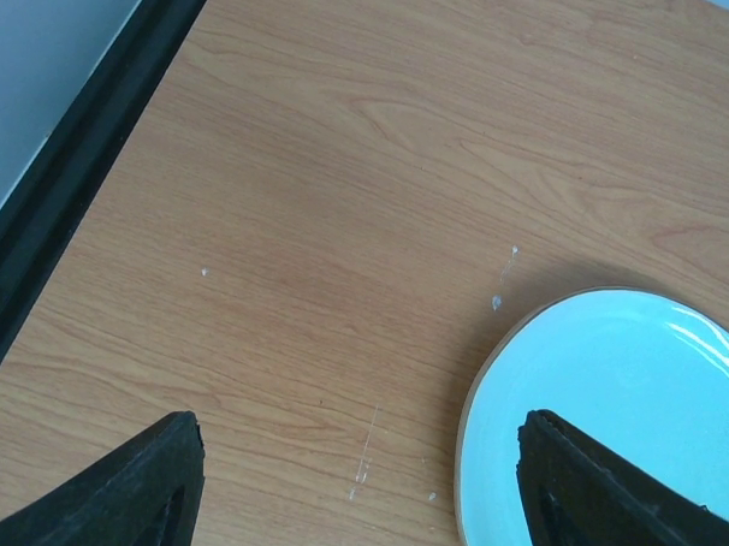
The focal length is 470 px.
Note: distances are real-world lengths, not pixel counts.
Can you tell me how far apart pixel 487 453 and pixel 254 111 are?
22.3 centimetres

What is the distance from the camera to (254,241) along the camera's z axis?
0.823 ft

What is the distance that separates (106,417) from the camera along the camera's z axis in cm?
21.7

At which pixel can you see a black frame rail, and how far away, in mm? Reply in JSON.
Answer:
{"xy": [81, 195], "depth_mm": 253}

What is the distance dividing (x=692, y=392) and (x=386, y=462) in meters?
0.175

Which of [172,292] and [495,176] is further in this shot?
[495,176]

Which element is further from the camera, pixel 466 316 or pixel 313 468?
pixel 466 316

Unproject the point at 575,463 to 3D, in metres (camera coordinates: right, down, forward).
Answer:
(0.032, 0.029, 0.073)

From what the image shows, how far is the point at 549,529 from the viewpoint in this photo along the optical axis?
0.083 m

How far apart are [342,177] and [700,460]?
24.9 cm

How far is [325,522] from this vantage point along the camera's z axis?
22.4 cm

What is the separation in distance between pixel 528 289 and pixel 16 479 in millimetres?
272

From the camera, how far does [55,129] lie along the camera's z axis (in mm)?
280

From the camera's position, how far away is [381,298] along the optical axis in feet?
0.839

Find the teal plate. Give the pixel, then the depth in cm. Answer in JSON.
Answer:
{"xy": [608, 398], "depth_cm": 25.8}

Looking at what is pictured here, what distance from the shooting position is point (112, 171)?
24.5 centimetres

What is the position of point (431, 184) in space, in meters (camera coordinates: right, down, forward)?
(0.039, -0.052, 0.278)

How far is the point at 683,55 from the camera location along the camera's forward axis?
0.339 meters

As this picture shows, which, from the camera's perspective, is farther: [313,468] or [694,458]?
[694,458]
